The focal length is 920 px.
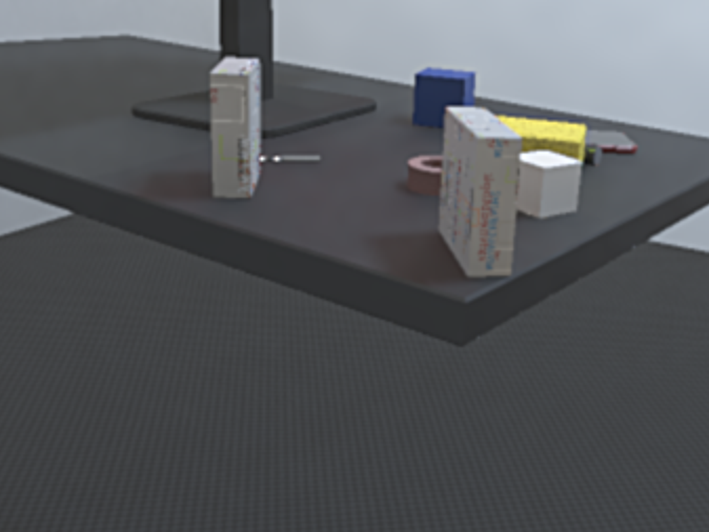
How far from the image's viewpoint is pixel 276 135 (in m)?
0.86

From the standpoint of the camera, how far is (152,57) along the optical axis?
1306mm

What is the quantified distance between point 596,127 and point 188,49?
0.69 m

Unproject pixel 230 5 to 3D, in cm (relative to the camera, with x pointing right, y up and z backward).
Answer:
(-12.1, 25.8, -92.4)

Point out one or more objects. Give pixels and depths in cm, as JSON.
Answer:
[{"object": "block", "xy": [548, 183], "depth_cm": 64.0}, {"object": "box", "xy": [234, 127], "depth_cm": 65.3}]

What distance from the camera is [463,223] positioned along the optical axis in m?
0.54

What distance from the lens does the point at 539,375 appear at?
249.2 centimetres

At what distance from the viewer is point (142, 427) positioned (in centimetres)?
222.6

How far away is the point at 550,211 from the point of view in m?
0.65

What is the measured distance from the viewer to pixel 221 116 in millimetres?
651

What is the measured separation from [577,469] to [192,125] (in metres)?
1.47

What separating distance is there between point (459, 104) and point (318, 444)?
137.6 cm

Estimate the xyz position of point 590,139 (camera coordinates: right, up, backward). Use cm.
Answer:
(22.9, 12.3, -87.0)

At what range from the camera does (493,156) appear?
507 mm
